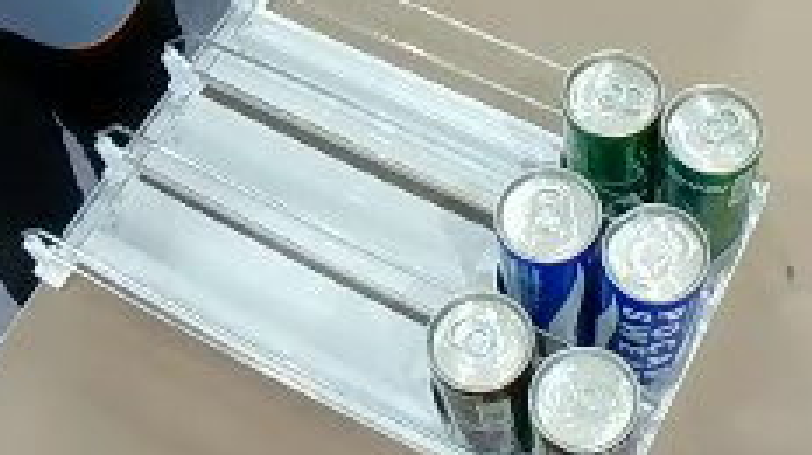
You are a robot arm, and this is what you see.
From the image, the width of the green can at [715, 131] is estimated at 45 mm.
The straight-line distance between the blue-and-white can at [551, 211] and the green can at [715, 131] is 93 mm.
